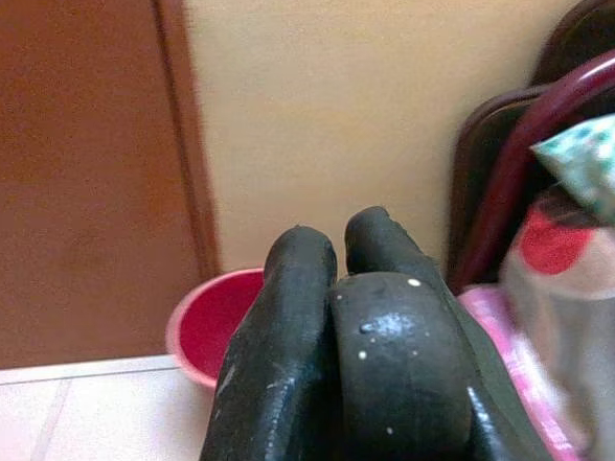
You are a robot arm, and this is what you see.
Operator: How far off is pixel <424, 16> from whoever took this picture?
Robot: About 56.8 cm.
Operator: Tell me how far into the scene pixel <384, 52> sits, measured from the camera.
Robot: About 59.2 cm.
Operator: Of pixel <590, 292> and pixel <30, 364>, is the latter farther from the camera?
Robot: Yes.
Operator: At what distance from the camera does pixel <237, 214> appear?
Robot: About 75.4 cm.
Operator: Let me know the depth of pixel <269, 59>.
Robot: About 58.9 cm.
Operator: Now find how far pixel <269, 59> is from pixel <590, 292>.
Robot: About 50.7 cm.
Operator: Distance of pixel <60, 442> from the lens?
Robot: About 84.5 cm.
